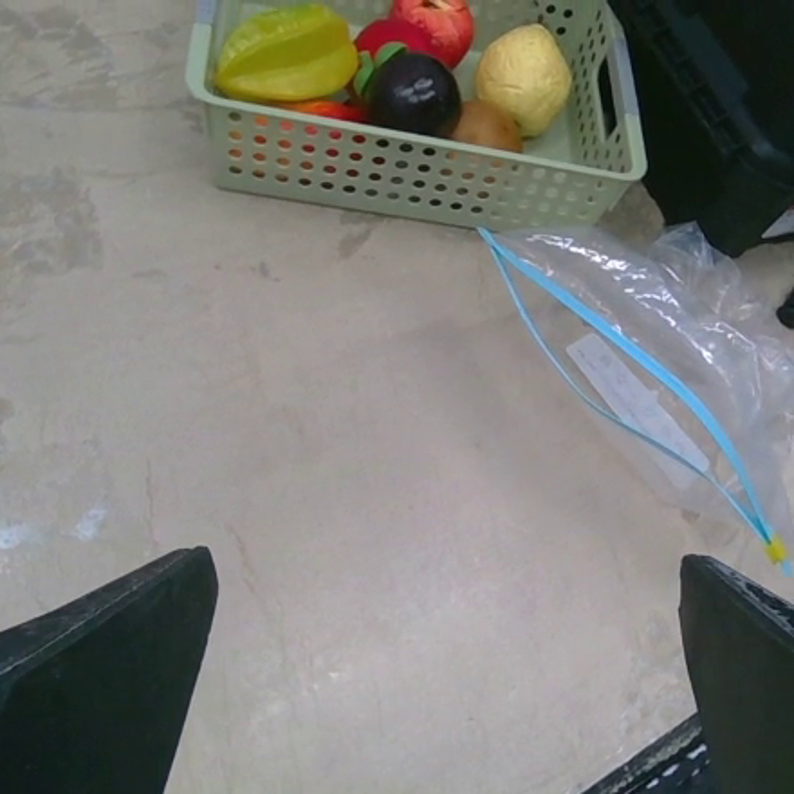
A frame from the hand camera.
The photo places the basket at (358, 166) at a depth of 19.9 inches.
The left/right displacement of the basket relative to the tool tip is 2.9 inches to the left.
